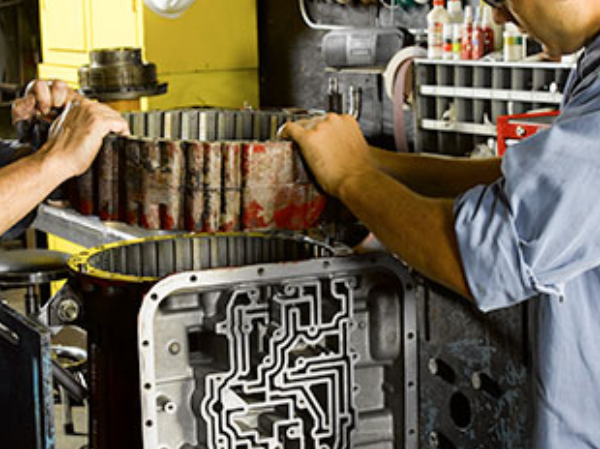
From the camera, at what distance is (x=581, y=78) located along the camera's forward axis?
137cm

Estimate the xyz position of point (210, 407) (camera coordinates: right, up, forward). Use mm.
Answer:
(-100, -203, 1388)

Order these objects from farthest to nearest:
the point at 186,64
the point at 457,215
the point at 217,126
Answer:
1. the point at 186,64
2. the point at 217,126
3. the point at 457,215

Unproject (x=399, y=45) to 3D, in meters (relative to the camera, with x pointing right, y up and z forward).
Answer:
(0.30, 0.54, 3.78)

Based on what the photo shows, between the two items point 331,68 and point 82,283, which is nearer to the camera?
point 82,283

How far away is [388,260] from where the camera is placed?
146 cm

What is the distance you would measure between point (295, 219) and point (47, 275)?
4.22ft

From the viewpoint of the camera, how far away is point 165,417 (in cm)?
139

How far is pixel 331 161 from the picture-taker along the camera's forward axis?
1437 millimetres

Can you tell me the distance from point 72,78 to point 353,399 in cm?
357

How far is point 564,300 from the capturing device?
50.8 inches

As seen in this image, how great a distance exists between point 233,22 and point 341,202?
10.4ft

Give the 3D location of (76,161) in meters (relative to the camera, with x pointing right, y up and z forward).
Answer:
(-0.26, 0.07, 1.46)

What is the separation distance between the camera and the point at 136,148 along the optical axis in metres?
1.48

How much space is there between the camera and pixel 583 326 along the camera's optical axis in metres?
1.29

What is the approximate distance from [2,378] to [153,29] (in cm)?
310

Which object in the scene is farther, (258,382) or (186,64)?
(186,64)

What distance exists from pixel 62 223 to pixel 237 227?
231 cm

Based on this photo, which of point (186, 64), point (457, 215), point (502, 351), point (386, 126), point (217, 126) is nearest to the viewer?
point (457, 215)

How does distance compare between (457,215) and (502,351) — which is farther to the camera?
(502,351)

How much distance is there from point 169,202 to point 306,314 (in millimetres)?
211

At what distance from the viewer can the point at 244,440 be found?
1412mm

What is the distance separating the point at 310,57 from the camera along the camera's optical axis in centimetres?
443
